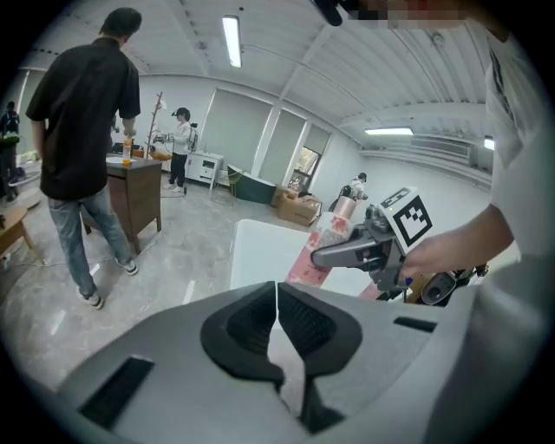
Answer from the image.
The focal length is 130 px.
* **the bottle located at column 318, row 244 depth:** 0.20m
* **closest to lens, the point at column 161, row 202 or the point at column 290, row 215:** the point at column 161, row 202
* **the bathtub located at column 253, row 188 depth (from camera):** 3.11m
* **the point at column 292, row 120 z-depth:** 3.15m
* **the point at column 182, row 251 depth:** 1.14m
